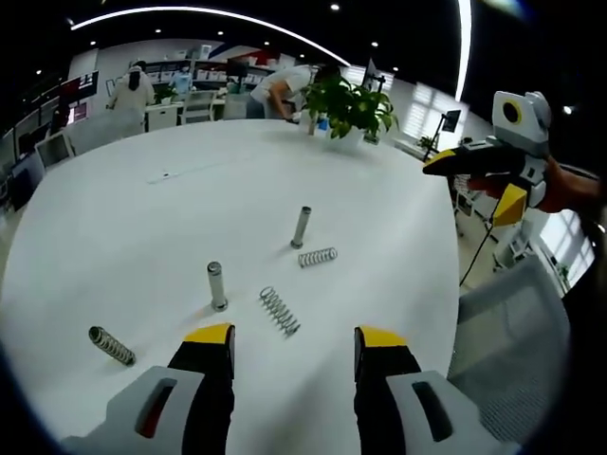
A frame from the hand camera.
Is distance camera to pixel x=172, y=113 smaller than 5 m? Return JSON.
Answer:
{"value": true}
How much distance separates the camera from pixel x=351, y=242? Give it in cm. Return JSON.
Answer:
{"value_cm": 30.4}
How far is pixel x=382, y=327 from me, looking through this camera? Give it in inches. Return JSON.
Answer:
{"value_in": 7.6}
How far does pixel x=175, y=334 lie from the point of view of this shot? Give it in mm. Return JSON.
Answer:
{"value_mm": 141}
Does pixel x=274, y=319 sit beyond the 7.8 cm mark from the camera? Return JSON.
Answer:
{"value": true}
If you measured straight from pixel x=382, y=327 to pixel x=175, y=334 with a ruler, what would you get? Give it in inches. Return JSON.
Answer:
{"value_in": 8.4}
